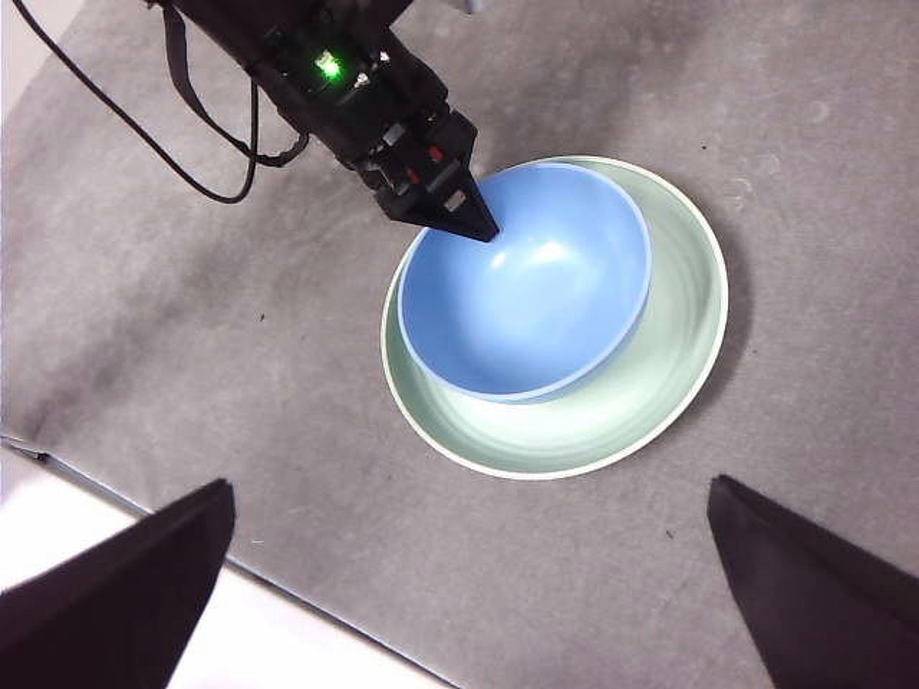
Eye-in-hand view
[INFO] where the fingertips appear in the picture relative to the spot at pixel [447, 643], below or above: Above
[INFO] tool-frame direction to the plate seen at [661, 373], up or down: Down
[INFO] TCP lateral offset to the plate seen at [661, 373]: 10.1 cm to the right
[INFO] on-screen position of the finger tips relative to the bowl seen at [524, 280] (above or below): Below
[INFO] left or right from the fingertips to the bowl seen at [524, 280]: Right
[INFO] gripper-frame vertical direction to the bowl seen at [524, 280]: Down
